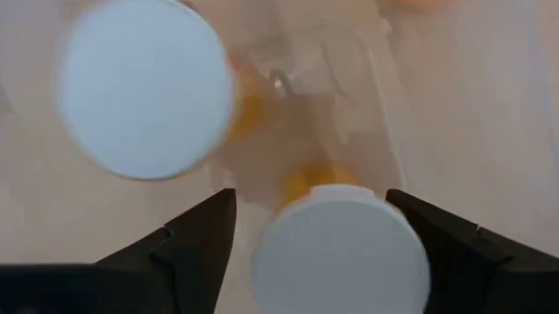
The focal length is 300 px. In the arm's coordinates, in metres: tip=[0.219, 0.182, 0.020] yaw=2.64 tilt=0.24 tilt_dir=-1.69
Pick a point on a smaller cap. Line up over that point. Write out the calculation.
Smaller cap: at (146, 99)
Where the gripper would land: (315, 199)
Gap right in the picture: about -0.041 m
Gap up in the picture: about 0.036 m
Picture right, in the arm's axes = (cos(yaw), sin(yaw)) = (cos(2.64), sin(2.64)) = (-0.877, 0.481)
Picture up, in the arm's axes = (-sin(yaw), cos(yaw)) = (-0.481, -0.877)
Move = gap right * picture right + gap up * picture up = -0.041 * (-0.877, 0.481) + 0.036 * (-0.481, -0.877) = (0.019, -0.051) m
Target = tip + move = (0.219, 0.182) + (0.019, -0.051) = (0.238, 0.131) m
Distance to move = sqrt(0.019^2 + (-0.051)^2) = 0.054 m
Lined up to begin with (within 0.02 m)? 0.054 >= 0.02, so no
